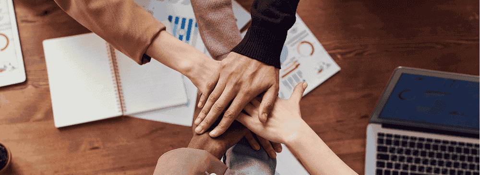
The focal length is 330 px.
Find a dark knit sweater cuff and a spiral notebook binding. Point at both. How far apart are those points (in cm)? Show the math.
Dark knit sweater cuff: at (262, 45), depth ~ 60.8 cm
Spiral notebook binding: at (116, 77), depth ~ 68.5 cm
Difference across the image ~ 30.5 cm
Depth difference = 68.5 - 60.8 = 7.7 cm
Total distance = sqrt(difference across the image**2 + depth difference**2) = sqrt(30.5**2 + 7.7**2) = 31.5 cm
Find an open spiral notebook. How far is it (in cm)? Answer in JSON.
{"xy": [105, 82], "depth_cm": 68.1}
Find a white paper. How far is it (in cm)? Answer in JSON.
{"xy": [303, 60], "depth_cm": 71.5}
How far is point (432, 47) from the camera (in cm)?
72.0
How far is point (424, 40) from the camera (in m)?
0.722
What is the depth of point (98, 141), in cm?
67.2
